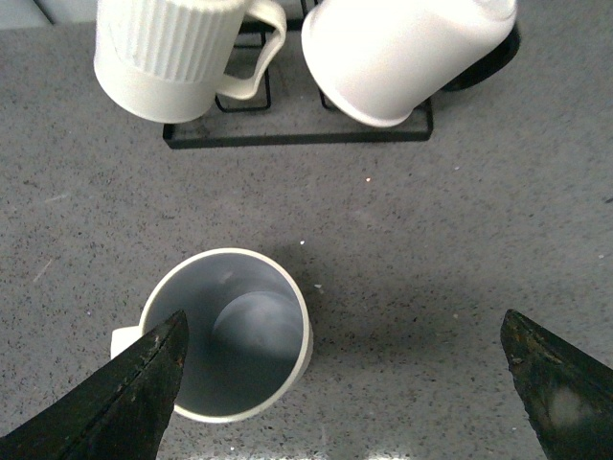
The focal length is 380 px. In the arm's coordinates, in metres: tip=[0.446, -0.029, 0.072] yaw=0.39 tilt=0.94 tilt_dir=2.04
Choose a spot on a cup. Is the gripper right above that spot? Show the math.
Cup: pixel (163, 50)
Where the gripper would land: (344, 369)
Gap right in the picture ~ -0.093 m
Gap up in the picture ~ 0.156 m
Picture right, in the arm's axes = (cos(yaw), sin(yaw)) = (cos(0.39), sin(0.39)) = (0.925, 0.380)
Picture up, in the arm's axes = (-sin(yaw), cos(yaw)) = (-0.380, 0.925)
Move = gap right * picture right + gap up * picture up = -0.093 * (0.925, 0.380) + 0.156 * (-0.380, 0.925) = (-0.145, 0.109) m
Target = tip + move = (0.446, -0.029) + (-0.145, 0.109) = (0.301, 0.080) m
Length of the move = sqrt((-0.145)**2 + 0.109**2) = 0.181 m
Lined up (within 0.02 m)? 0.181 >= 0.02, so no
